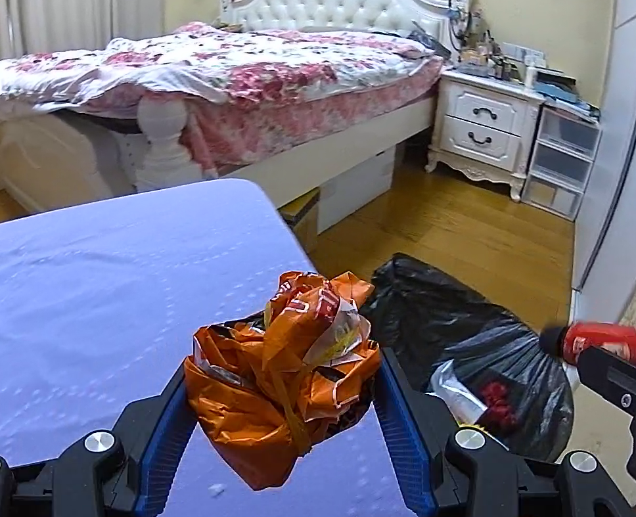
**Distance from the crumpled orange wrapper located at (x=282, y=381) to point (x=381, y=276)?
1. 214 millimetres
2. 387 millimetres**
2. 387 millimetres

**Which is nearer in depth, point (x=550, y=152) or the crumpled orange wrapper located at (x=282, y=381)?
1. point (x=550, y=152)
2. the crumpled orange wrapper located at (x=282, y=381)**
2. the crumpled orange wrapper located at (x=282, y=381)

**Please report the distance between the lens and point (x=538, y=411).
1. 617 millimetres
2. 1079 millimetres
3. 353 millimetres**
3. 353 millimetres

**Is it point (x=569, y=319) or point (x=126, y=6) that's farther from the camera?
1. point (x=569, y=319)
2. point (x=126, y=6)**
2. point (x=126, y=6)

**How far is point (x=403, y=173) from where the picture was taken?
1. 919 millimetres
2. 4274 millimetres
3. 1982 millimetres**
3. 1982 millimetres

